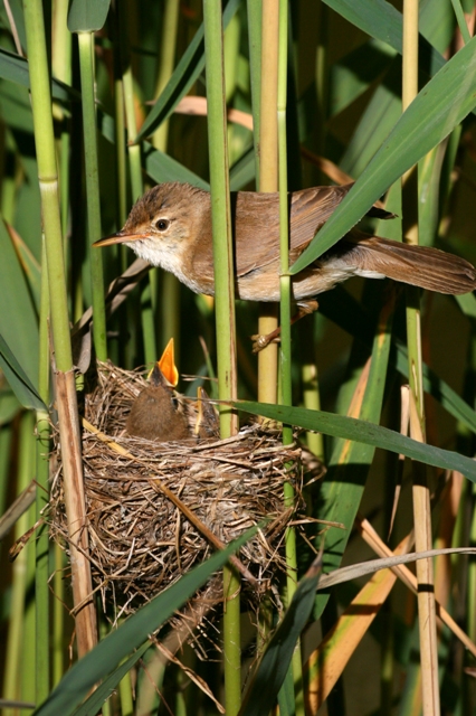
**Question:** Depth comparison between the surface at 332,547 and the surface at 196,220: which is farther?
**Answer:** surface at 196,220

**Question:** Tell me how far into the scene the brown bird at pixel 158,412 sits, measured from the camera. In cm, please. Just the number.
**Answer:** 38.6

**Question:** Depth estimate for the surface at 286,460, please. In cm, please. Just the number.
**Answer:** 31.9

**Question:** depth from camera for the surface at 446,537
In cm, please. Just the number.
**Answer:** 38.0

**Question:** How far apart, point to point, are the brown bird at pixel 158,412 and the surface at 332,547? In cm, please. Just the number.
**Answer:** 8.3

